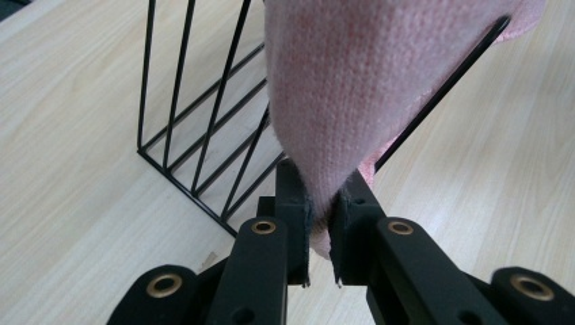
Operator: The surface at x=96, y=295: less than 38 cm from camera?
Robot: yes
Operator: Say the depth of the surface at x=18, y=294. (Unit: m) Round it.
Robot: Around 0.21 m.
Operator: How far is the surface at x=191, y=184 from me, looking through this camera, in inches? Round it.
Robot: Looks like 9 in.
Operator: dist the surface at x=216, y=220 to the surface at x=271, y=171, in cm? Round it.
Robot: Looks like 6 cm.
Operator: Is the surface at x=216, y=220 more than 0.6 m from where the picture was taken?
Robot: no
